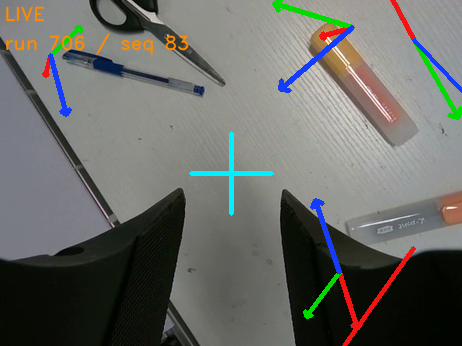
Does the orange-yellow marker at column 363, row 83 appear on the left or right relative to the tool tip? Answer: Right, as far as I can tell.
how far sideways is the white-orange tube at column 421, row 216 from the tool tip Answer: Just about 15.0 centimeters to the right.
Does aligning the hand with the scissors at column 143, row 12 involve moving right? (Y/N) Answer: N.
